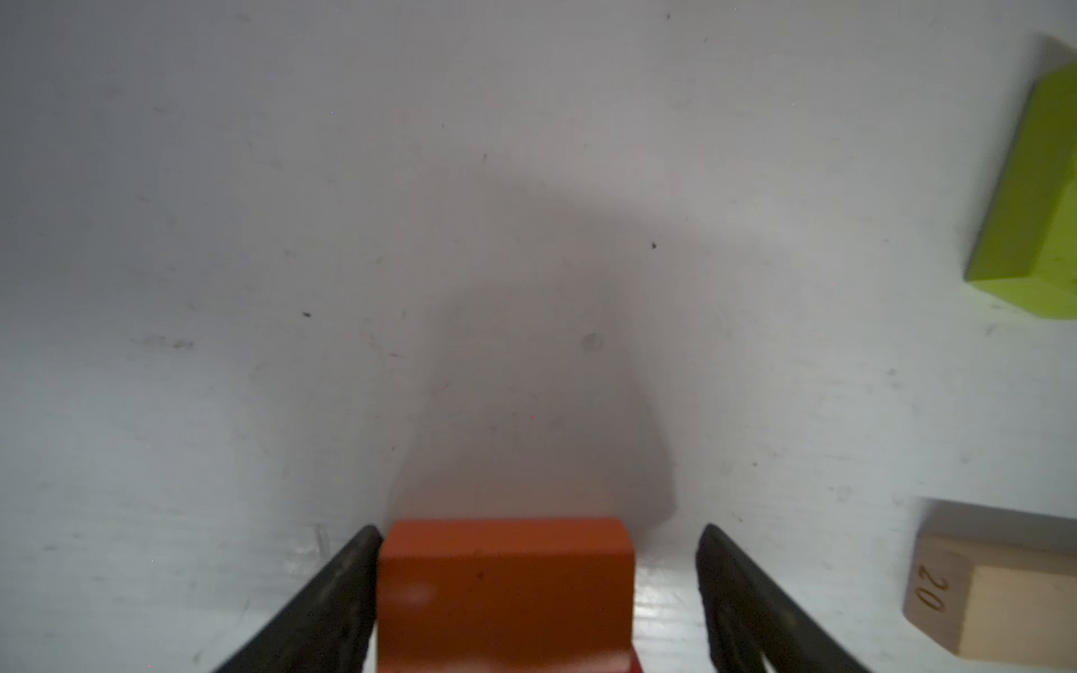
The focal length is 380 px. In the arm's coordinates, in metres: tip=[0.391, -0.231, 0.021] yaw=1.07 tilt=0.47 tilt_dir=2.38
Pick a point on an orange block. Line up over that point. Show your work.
Orange block: at (510, 597)
Going straight down, the gripper lands at: (536, 542)
Error right in the picture ~ -0.006 m
Error up in the picture ~ -0.007 m
Picture right, in the arm's axes = (cos(yaw), sin(yaw)) = (cos(1.07), sin(1.07)) = (0.480, 0.877)
Picture up, in the arm's axes = (-sin(yaw), cos(yaw)) = (-0.877, 0.480)
Move = error right * picture right + error up * picture up = -0.006 * (0.480, 0.877) + (-0.007) * (-0.877, 0.480) = (0.003, -0.009) m
New position = tip + move = (0.391, -0.231) + (0.003, -0.009) = (0.394, -0.240) m
Distance to move = sqrt(0.003**2 + (-0.009)**2) = 0.009 m
Already lined up (within 0.02 m)? 0.009 < 0.02, so yes
